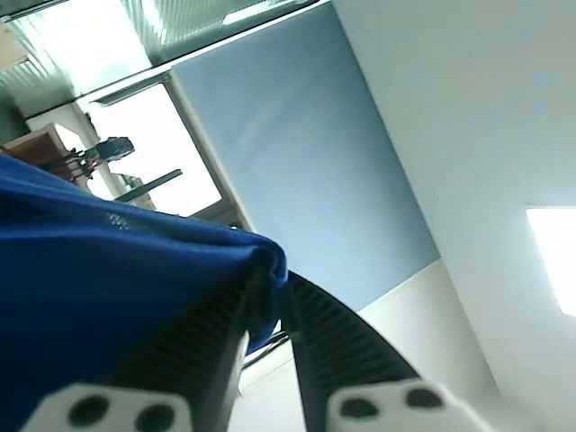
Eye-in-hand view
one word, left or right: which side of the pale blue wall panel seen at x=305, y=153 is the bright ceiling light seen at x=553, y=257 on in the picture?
Right.
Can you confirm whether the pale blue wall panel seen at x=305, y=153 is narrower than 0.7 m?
No.
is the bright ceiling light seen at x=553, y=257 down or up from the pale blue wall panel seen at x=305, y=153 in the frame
Down.
